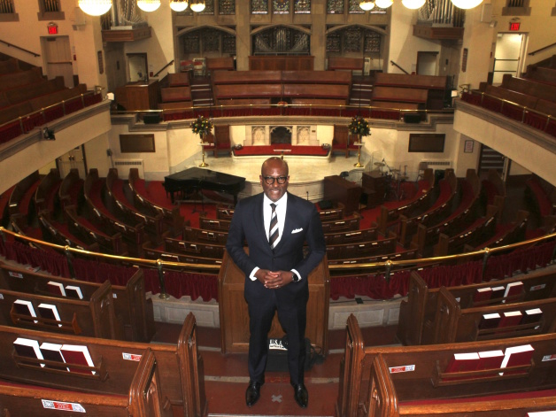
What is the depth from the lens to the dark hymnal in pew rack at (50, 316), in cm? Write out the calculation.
Edge pixels: (37, 307), (61, 318)
True size parallel to the image plane: about 22.2 cm
Apparent size = sqrt((61 - 37)^2 + (318 - 307)^2) = 26 px
Focal length: about 490 px
Distance = focal length * true size / apparent size = 490 * 22.2 / 26 = 418.4 cm
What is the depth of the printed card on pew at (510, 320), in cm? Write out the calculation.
Edge pixels: (500, 320), (522, 317)
True size parallel to the image plane: about 18.6 cm
Apparent size = sqrt((522 - 500)^2 + (320 - 317)^2) = 22 px
Distance = focal length * true size / apparent size = 490 * 18.6 / 22 = 414.3 cm
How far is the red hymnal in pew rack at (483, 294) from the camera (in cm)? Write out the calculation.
Edge pixels: (475, 294), (491, 294)
True size parallel to the image plane: about 16.6 cm
Apparent size = 491 - 475 = 16 px
Distance = focal length * true size / apparent size = 490 * 16.6 / 16 = 508.4 cm
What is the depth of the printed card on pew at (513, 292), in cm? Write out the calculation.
Edge pixels: (505, 291), (524, 291)
True size parallel to the image plane: about 19.3 cm
Apparent size = 524 - 505 = 19 px
Distance = focal length * true size / apparent size = 490 * 19.3 / 19 = 497.7 cm
